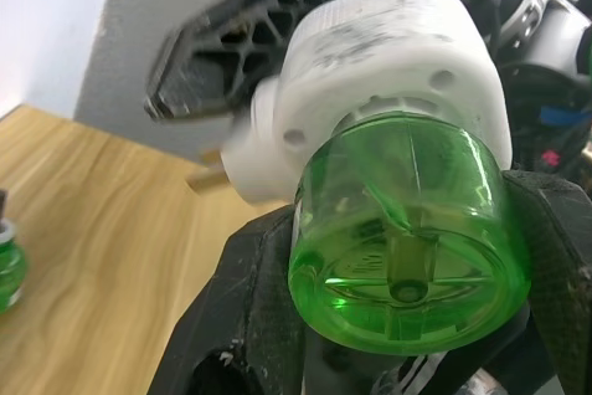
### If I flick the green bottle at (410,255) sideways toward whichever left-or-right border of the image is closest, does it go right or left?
right

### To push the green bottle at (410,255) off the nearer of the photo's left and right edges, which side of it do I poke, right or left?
left

